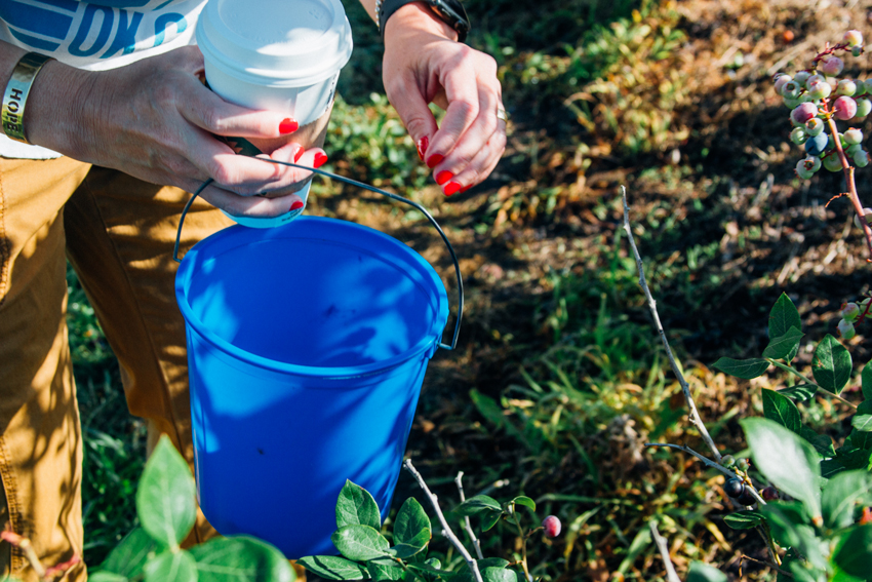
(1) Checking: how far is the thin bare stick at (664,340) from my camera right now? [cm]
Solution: Roughly 65.3 cm from the viewpoint.
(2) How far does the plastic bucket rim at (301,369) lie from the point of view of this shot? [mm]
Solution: The camera is 670 mm from the plastic bucket rim at (301,369).
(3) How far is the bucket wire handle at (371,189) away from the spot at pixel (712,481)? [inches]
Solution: Roughly 23.4 in in a straight line.
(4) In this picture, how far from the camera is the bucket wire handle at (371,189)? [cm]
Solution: Looks like 71.7 cm.
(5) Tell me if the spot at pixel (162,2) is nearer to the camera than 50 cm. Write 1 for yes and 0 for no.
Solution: 0
